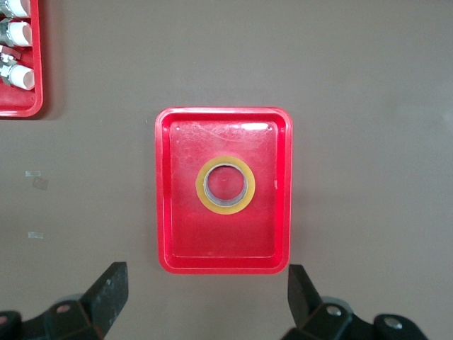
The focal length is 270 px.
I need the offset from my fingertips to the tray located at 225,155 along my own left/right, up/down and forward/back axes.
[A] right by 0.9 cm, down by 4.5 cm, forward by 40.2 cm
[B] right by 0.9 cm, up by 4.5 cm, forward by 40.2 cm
[B]

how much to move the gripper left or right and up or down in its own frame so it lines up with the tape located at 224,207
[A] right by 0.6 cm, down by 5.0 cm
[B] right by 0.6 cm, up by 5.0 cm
[A]

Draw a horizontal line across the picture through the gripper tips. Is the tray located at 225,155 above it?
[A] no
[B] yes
[B]

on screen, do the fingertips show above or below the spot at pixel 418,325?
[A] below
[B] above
[B]

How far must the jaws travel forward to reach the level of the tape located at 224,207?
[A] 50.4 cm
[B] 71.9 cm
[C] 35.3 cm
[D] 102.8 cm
[C]

